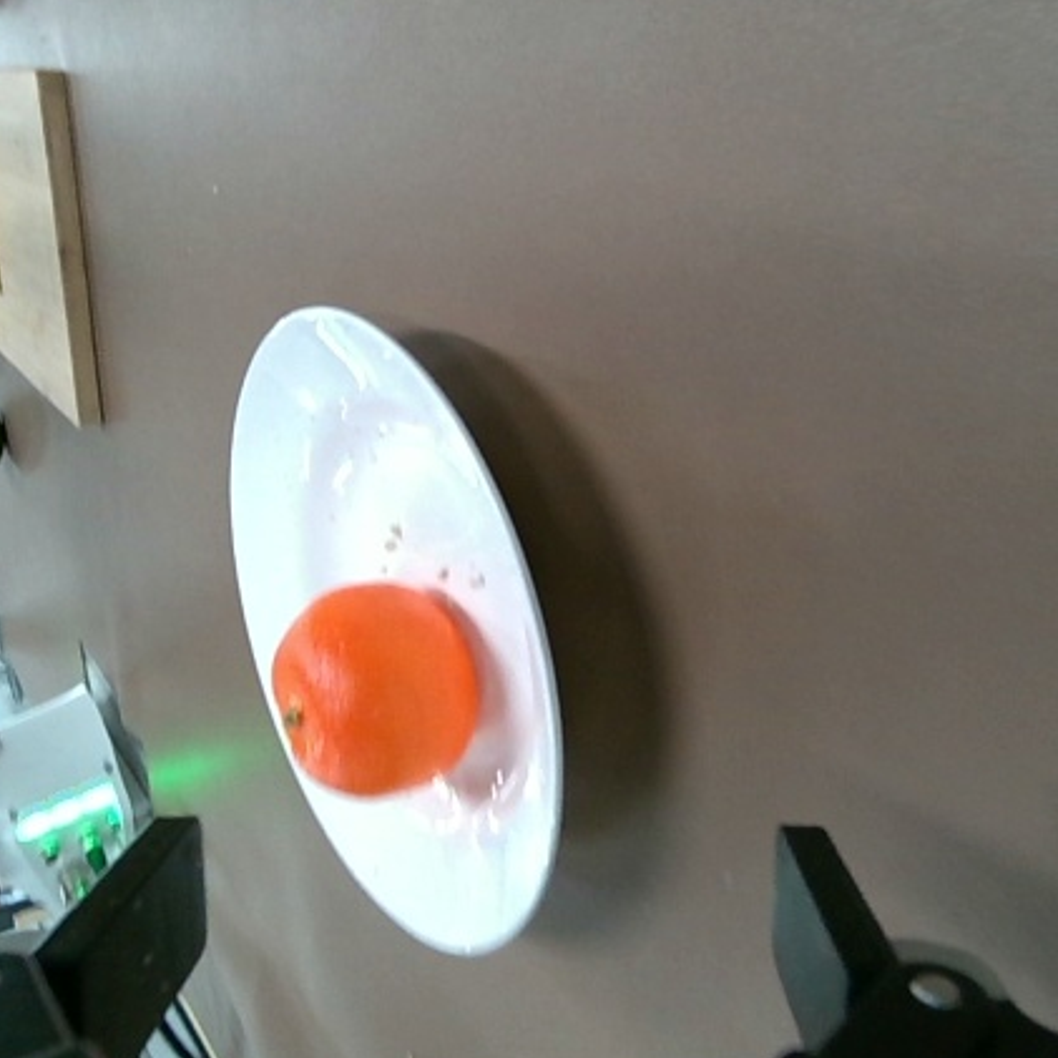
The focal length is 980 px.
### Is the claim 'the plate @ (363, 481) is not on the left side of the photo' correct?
no

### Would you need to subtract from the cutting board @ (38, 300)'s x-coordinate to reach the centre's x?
no

